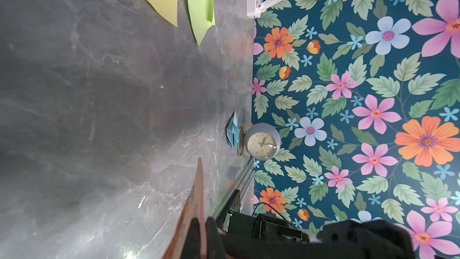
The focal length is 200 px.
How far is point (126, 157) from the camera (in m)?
0.175
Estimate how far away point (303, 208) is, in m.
0.671
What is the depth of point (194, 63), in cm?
27.6
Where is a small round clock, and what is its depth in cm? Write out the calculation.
Location: (262, 138)
Endpoints: (248, 152), (274, 127)
Apparent size = sqrt((274 - 248)^2 + (152 - 127)^2) = 36 px
Physical size ≈ 8.8 cm
Depth = focal length * physical size / apparent size = 200 * 8.8 / 36 = 48.9 cm
